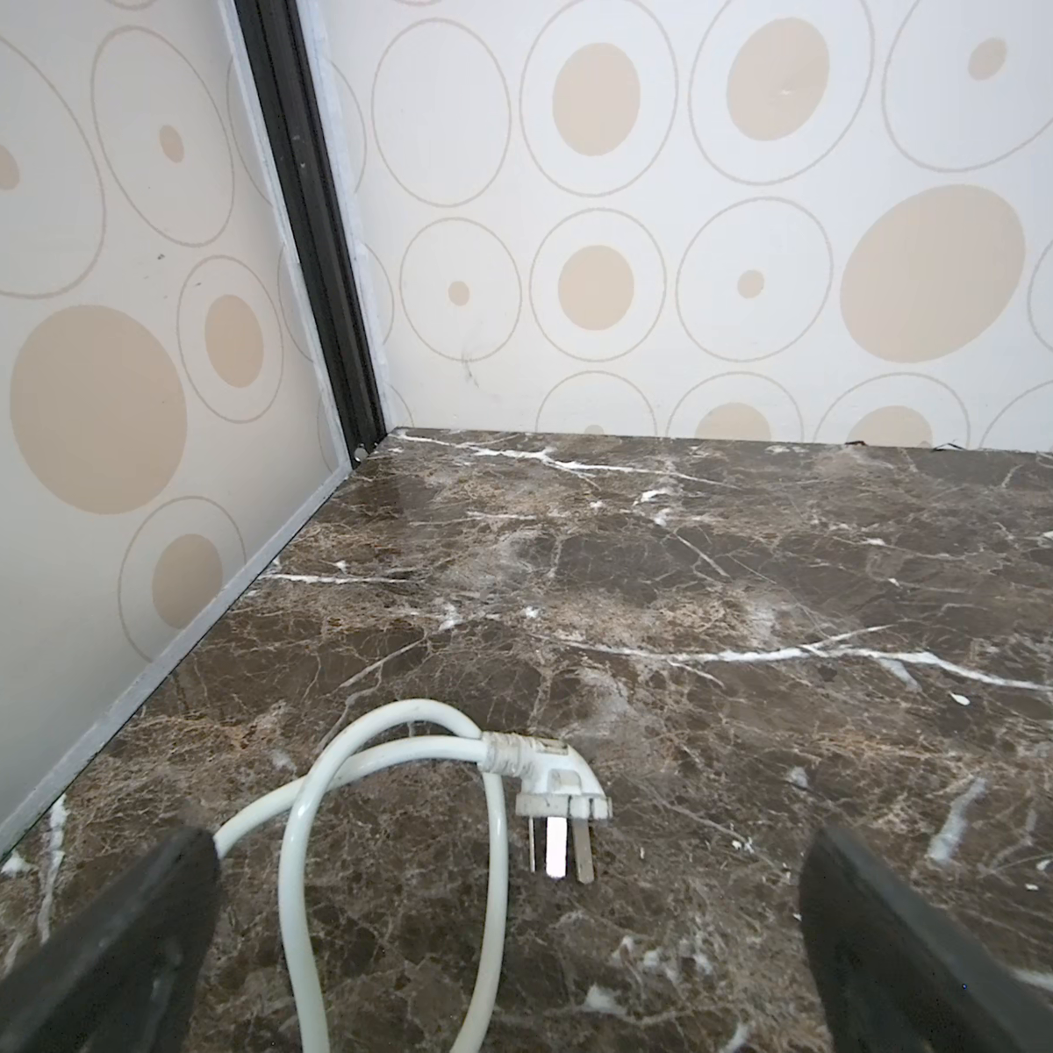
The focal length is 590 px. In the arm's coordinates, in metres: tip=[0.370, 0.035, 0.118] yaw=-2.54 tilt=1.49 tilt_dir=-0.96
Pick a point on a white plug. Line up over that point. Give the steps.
White plug: pixel (553, 780)
Going straight down, the gripper lands: below the picture
Error right in the picture ≈ 0.008 m
Error up in the picture ≈ 0.071 m
Picture right, in the arm's axes = (cos(yaw), sin(yaw)) = (cos(-2.54), sin(-2.54)) = (-0.824, -0.566)
Picture up, in the arm's axes = (-sin(yaw), cos(yaw)) = (0.566, -0.824)
Move = error right * picture right + error up * picture up = 0.008 * (-0.824, -0.566) + 0.071 * (0.566, -0.824) = (0.034, -0.063) m
Goal = tip + move = (0.370, 0.035) + (0.034, -0.063) = (0.404, -0.028) m
Length of the move = sqrt(0.034^2 + (-0.063)^2) = 0.072 m
Lined up already (within 0.02 m)? 0.072 >= 0.02, so no
